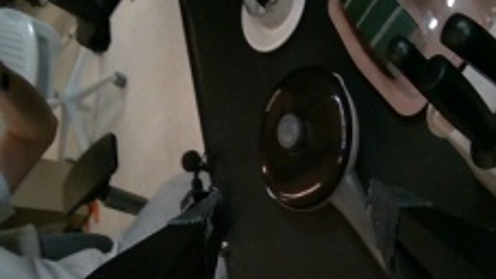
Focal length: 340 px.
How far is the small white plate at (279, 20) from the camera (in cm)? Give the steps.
Physical size: about 7.6 cm
Edge pixels: (242, 2), (305, 2)
Size in the image = 305 - 242 = 63 px
Distance from the camera = focal length * physical size / size in the image = 340 * 7.6 / 63 = 41.0 cm
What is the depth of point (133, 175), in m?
1.638
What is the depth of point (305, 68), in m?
0.359
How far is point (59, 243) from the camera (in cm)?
88.8
